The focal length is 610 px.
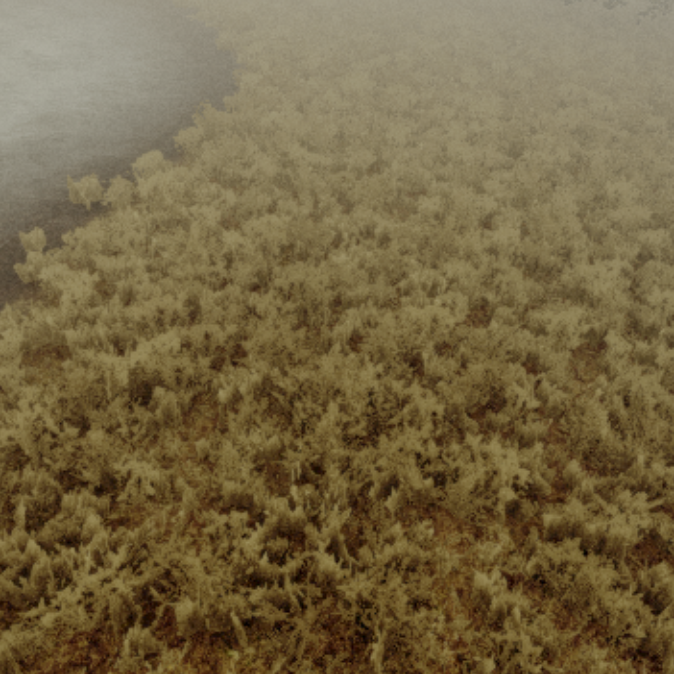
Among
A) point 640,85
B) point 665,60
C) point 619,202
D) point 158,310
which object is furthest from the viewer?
point 665,60

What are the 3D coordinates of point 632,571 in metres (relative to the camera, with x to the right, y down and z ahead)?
(2.46, 1.88, 5.48)

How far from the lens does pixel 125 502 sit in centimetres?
546

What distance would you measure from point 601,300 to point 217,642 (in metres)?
5.75

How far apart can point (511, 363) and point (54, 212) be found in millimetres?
6633

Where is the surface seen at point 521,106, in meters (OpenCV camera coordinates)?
(4.21, -5.29, 13.26)

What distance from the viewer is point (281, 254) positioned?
841 cm

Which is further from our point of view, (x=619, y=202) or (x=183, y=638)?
(x=619, y=202)

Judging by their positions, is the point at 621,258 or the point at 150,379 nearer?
the point at 150,379

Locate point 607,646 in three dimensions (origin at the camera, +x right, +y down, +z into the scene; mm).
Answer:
(2021, 2234, 5003)

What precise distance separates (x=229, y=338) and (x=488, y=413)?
114 inches

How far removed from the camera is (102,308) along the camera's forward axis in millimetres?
6639

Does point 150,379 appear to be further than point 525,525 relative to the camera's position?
Yes

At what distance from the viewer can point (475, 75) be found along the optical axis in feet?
48.7

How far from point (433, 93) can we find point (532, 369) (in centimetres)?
886

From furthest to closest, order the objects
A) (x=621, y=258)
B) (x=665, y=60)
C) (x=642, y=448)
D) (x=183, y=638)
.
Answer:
(x=665, y=60) > (x=621, y=258) > (x=642, y=448) > (x=183, y=638)

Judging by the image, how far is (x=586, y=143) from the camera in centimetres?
1262

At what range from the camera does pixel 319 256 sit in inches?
324

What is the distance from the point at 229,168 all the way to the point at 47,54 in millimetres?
8112

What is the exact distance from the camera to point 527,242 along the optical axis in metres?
8.26

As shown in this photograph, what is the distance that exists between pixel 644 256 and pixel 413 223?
359 centimetres

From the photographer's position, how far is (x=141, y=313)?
6.33m

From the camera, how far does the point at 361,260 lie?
804 centimetres
